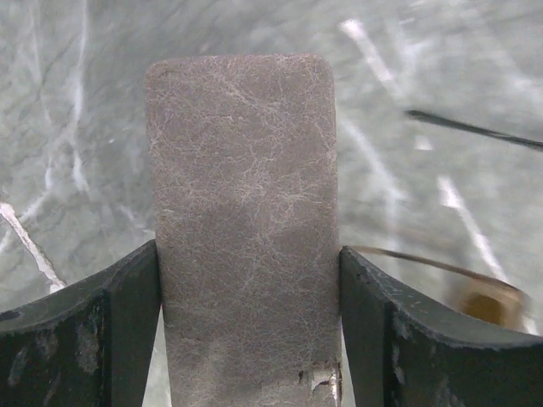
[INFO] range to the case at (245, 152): 0.13 m
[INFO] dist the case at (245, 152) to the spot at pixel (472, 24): 0.20 m
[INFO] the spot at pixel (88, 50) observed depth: 0.20 m
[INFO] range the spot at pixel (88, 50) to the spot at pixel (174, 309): 0.16 m
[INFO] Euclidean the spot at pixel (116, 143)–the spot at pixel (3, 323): 0.15 m
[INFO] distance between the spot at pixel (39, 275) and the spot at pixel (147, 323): 0.12 m
